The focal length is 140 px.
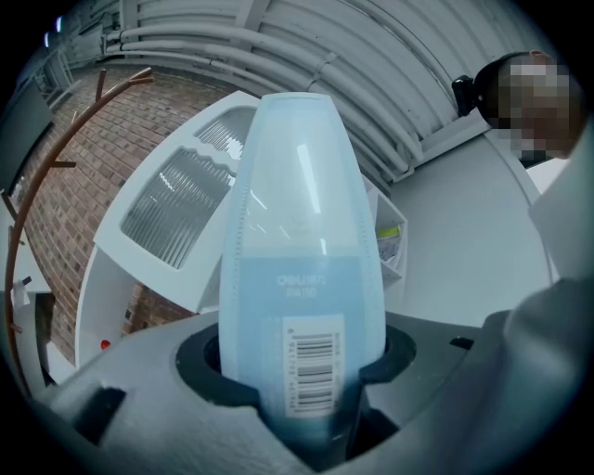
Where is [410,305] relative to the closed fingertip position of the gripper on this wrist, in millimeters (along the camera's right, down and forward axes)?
(708, 388, 582)

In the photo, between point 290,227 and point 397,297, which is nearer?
point 290,227

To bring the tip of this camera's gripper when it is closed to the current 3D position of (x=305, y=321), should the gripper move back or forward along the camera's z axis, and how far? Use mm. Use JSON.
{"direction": "back", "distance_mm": 53}

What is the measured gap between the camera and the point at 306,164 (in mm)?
82

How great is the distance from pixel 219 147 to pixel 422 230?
4.206 feet

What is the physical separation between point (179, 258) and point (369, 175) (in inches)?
57.48

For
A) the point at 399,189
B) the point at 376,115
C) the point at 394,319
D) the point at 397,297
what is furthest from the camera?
the point at 399,189

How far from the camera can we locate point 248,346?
52mm

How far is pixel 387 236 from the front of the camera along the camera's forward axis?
2.260ft

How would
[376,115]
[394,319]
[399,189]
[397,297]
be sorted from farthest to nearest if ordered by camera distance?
[399,189], [376,115], [397,297], [394,319]

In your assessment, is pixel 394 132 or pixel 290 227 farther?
pixel 394 132

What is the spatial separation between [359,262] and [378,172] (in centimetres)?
160.2

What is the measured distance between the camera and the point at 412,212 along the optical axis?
983mm

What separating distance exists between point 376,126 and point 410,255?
1011mm

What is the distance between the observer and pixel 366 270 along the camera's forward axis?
6.5cm

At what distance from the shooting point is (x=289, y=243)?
0.069 metres

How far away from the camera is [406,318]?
62 mm

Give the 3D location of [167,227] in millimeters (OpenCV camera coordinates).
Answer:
(-264, -17, 223)

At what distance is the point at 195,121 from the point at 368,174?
1.328 m

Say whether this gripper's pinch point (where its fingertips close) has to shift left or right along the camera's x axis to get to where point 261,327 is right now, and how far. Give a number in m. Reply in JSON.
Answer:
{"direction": "left", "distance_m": 0.024}

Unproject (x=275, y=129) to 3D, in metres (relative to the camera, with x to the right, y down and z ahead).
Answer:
(-0.017, -0.083, 0.092)

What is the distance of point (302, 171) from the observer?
0.081 m

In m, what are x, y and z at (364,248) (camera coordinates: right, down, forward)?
(0.035, 0.006, 0.069)

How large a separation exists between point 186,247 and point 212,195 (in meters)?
0.123

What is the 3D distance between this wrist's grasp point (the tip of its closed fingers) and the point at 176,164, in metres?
0.393

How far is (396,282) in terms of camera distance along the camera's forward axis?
54.7 centimetres

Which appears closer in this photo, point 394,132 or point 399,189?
point 394,132
